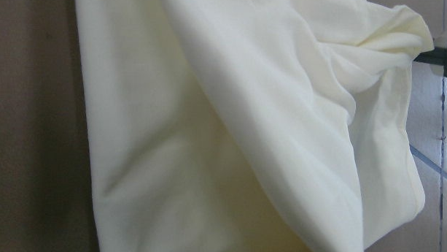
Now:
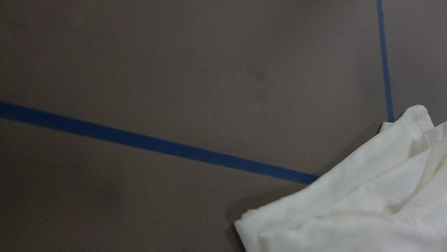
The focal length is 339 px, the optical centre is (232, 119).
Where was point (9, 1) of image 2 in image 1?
out of view
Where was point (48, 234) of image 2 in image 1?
out of view
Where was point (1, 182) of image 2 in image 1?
out of view
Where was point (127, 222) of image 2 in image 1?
out of view
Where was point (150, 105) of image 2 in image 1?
out of view
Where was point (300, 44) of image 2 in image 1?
out of view
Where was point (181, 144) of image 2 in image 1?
out of view
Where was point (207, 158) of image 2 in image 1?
out of view
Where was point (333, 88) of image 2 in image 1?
out of view
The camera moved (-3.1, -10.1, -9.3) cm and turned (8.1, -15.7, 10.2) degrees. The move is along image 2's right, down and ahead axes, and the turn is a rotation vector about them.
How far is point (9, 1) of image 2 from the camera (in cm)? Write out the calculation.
Match in image 1: out of view, so can't triangulate
Estimated depth ≈ 23.5 cm
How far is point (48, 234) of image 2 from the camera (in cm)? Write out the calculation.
Match in image 1: out of view, so can't triangulate
Estimated depth ≈ 20.6 cm
